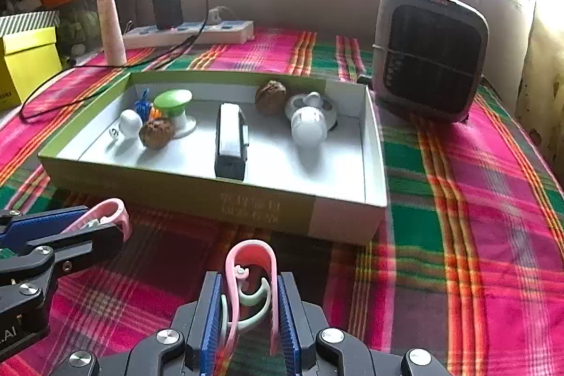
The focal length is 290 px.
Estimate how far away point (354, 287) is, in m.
0.14
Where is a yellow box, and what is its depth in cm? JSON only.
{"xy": [10, 79], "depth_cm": 32.3}
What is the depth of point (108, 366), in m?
0.07
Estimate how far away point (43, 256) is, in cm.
9.1
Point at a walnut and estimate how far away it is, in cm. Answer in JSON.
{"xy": [270, 96], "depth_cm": 23.1}
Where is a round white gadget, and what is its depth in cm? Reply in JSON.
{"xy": [309, 124], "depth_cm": 20.1}
